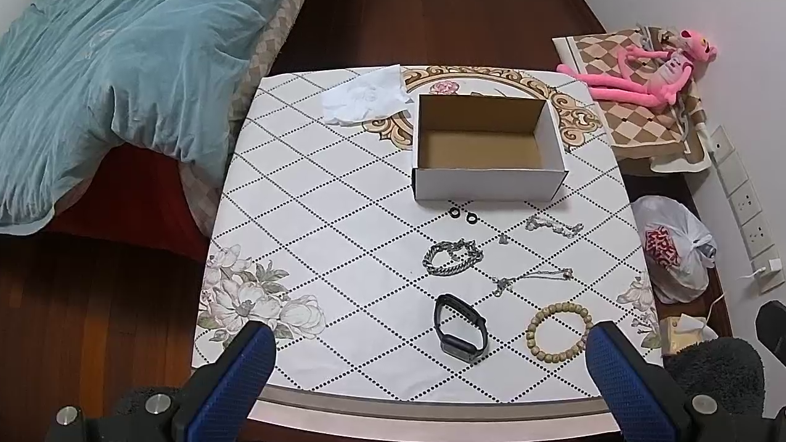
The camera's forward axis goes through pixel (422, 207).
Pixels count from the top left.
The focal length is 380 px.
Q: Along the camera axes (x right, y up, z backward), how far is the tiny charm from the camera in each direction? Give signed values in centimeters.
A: [9.3, -2.9, -45.6]
